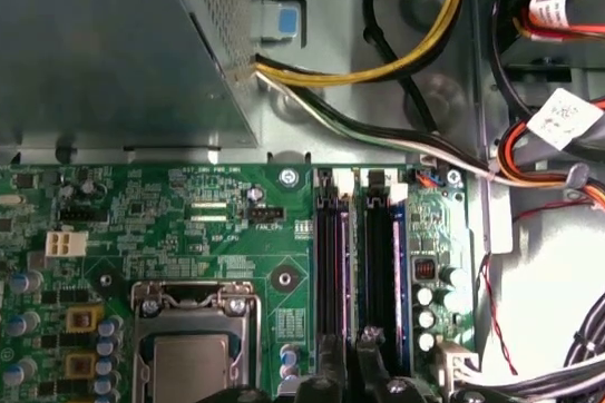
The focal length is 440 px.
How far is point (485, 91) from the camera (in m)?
0.209
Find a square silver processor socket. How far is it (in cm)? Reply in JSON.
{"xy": [193, 364], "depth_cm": 17.7}
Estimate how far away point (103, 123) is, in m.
0.156
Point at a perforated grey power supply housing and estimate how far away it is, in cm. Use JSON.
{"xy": [89, 18], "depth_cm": 8.1}
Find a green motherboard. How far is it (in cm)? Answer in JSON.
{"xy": [188, 231], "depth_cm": 18.9}
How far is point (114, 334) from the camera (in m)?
0.179
